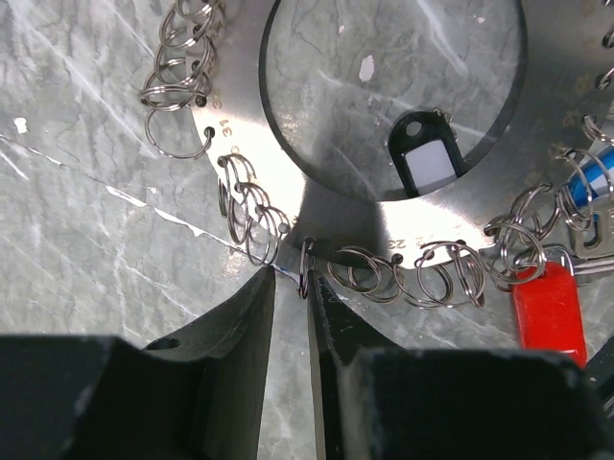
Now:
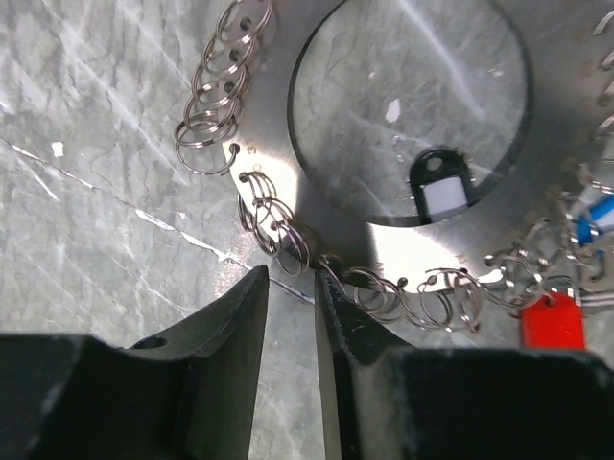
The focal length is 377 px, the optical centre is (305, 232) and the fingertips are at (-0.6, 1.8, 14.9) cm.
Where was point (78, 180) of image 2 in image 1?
[45, 157]
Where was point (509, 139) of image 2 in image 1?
[495, 94]
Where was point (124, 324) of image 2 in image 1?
[106, 302]
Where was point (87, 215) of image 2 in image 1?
[58, 193]
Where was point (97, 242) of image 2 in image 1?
[71, 221]
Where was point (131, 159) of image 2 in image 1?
[97, 133]
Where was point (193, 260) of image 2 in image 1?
[168, 236]
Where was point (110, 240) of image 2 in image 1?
[84, 218]
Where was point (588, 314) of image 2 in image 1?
[582, 283]
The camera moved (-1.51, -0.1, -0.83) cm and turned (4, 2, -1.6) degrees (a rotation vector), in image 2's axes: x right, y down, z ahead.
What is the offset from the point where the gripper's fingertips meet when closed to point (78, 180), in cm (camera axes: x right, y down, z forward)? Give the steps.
In image 1: (45, 157)
Lens distortion: small
With the camera's turn undone = (45, 157) rotated by (-4, -2, 1.6) degrees = (30, 175)
Shift in x = 30 - 78 = -48 px
Pixels from centre = 30 - 305 = -275 px
Depth = (focal length * move right - pixels from centre * move ahead) / shift = (377 * (-1.51) - (-275) * (-0.83)) / (-48) = (-569.27 - 228.25) / (-48) = -797.52 / (-48) = 16.6 cm
Right of the camera = (x - centre x) * depth / focal length = (78 - 305) * 16.6 / 377 = -10.0 cm
Down from the camera = (y - centre y) * depth / focal length = (180 - 232) * 16.6 / 377 = -2.3 cm
From the fingertips = (right, down, depth) - fingertips = (-10.0, -2.3, 16.6) - (-0.6, 1.8, 14.9) = (-9.4, -4.1, 1.7) cm
Between the fingers? no
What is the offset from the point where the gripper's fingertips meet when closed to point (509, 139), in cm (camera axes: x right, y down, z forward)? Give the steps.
In image 1: (495, 94)
Lens distortion: small
With the camera's turn undone = (495, 94) rotated by (-4, -2, 1.6) degrees = (478, 130)
Shift in x = 478 - 509 = -31 px
Pixels from centre = 478 - 305 = 173 px
Depth = (focal length * move right - pixels from centre * move ahead) / shift = (377 * (-1.51) - 173 * (-0.83)) / (-31) = (-569.27 - (-143.59)) / (-31) = -425.68 / (-31) = 13.7 cm
Right of the camera = (x - centre x) * depth / focal length = (509 - 305) * 13.7 / 377 = 7.4 cm
Down from the camera = (y - centre y) * depth / focal length = (139 - 232) * 13.7 / 377 = -3.4 cm
From the fingertips = (right, down, depth) - fingertips = (7.4, -3.4, 13.7) - (-0.6, 1.8, 14.9) = (8.0, -5.2, -1.2) cm
Between the fingers? no
